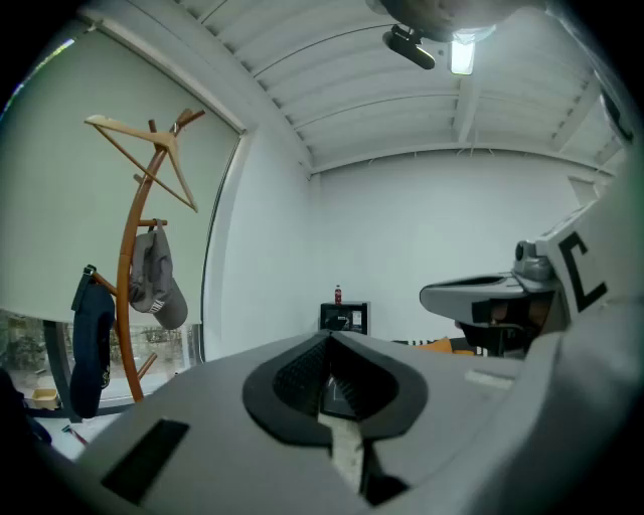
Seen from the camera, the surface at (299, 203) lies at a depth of 166 cm.
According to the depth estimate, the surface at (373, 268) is 152 cm from the camera.
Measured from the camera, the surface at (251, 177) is 101 cm away.
